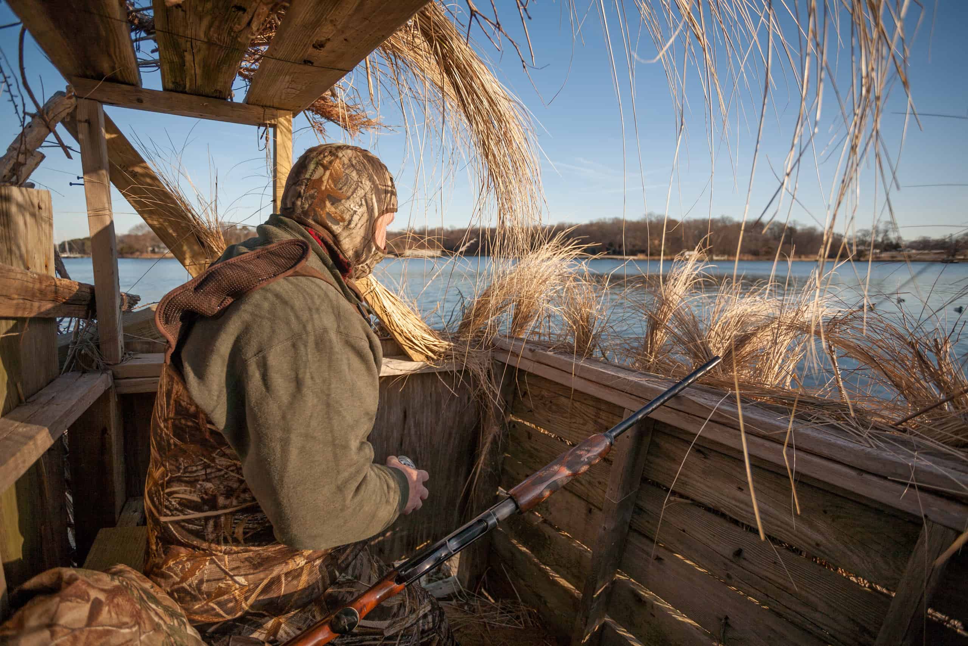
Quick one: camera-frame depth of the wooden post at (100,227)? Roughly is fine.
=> Roughly 169 cm
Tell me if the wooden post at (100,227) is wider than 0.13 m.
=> No
